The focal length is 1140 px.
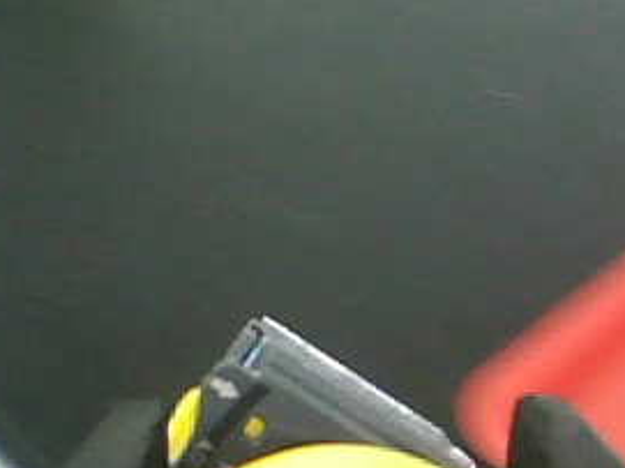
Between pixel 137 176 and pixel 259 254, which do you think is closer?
pixel 259 254

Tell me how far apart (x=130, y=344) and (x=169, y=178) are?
0.138 metres

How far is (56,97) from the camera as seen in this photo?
2.364 feet

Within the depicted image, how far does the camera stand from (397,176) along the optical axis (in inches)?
26.03

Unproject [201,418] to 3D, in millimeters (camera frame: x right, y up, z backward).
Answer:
(-15, -24, -152)

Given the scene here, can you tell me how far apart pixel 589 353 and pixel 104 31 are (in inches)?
17.00

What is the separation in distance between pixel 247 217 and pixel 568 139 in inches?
8.38

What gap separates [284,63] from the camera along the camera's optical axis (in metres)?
0.767

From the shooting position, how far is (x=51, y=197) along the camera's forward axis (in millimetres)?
635

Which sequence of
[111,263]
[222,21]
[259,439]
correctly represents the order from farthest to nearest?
[222,21] > [111,263] > [259,439]

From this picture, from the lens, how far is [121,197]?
0.637 m

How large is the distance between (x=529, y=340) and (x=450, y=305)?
0.043 meters

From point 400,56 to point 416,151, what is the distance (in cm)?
11.9

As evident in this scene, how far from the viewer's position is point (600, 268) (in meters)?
0.597

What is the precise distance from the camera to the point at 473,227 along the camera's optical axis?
624mm

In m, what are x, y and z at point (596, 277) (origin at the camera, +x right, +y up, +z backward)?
(0.147, -0.023, -0.589)

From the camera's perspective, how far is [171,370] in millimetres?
529

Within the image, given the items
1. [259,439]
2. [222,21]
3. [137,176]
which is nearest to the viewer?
[259,439]

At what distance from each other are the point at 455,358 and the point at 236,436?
1.333ft

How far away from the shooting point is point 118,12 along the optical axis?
0.820 meters

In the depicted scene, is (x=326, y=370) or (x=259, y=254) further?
(x=259, y=254)

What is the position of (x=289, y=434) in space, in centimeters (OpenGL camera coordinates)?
(-0.3, -2.6, -14.7)
